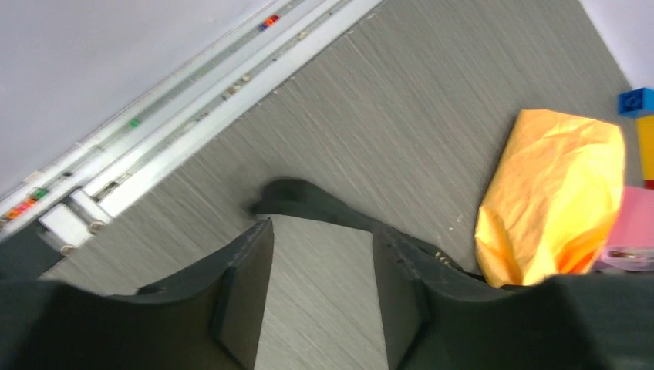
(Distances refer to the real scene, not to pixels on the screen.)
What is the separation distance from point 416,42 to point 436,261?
355 millimetres

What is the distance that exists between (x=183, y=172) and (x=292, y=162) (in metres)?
0.102

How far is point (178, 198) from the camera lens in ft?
0.989

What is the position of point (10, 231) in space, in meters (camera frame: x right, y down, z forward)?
(-0.267, 0.039, 0.278)

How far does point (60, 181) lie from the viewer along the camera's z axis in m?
0.302

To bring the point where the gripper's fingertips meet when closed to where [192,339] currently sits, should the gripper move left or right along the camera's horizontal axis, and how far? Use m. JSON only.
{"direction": "left", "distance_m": 0.021}

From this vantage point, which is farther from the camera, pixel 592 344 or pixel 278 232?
pixel 278 232

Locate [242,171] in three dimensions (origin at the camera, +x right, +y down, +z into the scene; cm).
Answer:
(-8.1, -1.4, 32.0)

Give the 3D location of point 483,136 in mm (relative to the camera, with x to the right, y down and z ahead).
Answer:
(193, -62, 411)

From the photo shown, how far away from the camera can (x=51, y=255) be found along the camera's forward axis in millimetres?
275

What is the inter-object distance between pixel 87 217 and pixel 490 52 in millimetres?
482

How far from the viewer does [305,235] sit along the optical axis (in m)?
0.336

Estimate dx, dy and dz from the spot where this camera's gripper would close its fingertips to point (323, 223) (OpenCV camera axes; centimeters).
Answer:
(0.0, 2.0, 19.3)

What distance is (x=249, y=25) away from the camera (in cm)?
35.2

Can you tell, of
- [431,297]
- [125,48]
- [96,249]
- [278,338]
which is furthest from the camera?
[278,338]

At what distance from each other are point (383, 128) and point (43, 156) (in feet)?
1.064

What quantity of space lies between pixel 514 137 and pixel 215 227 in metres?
0.358

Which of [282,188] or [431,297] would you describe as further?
[282,188]

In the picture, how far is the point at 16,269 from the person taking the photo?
0.268 m

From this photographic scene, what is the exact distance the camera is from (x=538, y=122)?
1.278 ft

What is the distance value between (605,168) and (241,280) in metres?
0.412

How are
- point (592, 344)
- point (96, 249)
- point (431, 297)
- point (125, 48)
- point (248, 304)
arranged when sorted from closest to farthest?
point (592, 344) → point (431, 297) → point (248, 304) → point (125, 48) → point (96, 249)

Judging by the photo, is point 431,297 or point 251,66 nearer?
point 431,297

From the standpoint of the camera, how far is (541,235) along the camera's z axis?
336 millimetres

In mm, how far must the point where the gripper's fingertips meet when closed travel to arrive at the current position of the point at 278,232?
186

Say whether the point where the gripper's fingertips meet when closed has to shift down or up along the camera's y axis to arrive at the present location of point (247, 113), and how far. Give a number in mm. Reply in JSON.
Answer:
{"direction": "up", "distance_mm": 89}

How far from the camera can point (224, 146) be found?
0.317 meters
